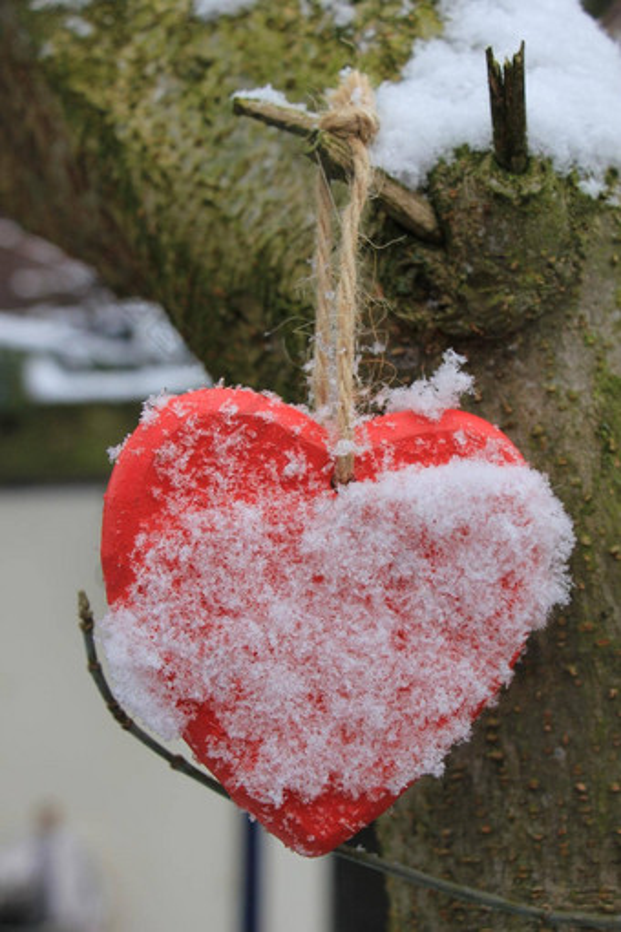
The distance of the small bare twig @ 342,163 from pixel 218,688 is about 0.117 m.
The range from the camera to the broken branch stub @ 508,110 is 0.317 m.
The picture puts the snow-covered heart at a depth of 0.308 m.
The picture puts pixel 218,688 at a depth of 0.307 m.
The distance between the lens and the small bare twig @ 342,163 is 0.312 m.
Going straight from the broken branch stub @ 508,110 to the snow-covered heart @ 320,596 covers 0.115 m.
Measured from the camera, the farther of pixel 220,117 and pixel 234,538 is pixel 220,117.
